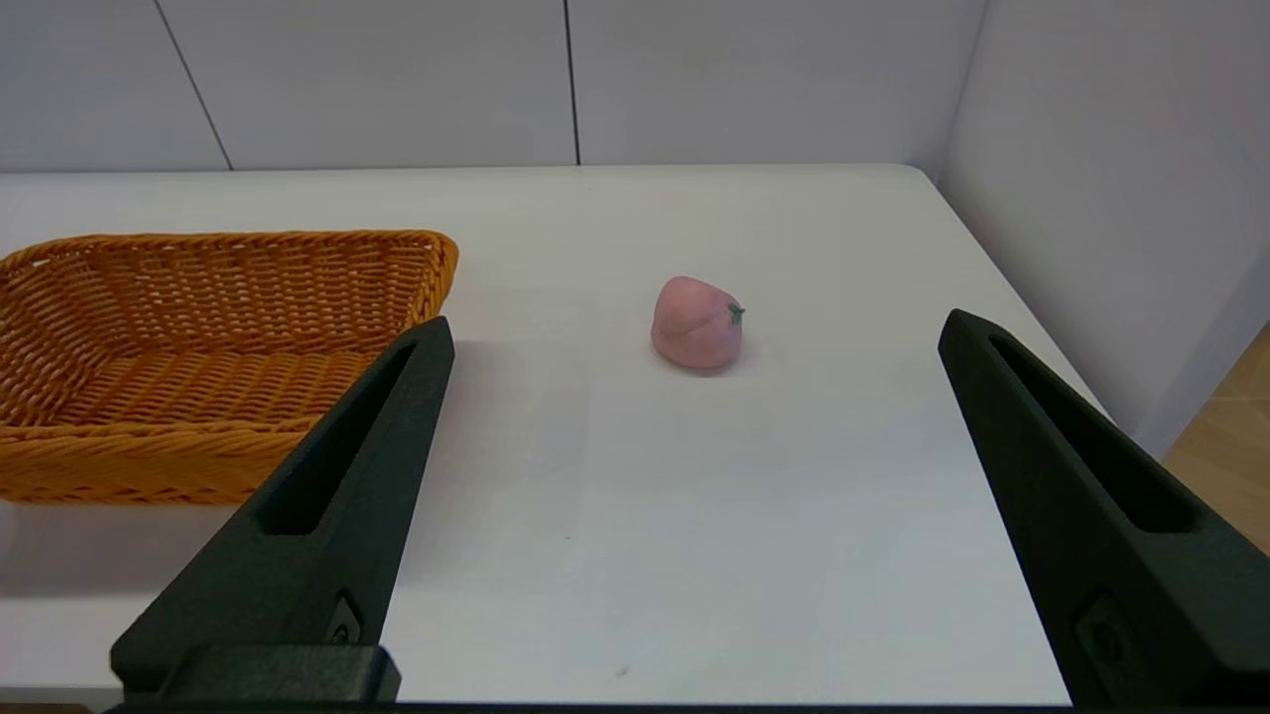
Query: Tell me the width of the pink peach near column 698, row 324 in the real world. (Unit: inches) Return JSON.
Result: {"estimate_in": 2.1}
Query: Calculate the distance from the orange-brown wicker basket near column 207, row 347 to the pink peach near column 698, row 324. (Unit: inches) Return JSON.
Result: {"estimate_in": 12.7}
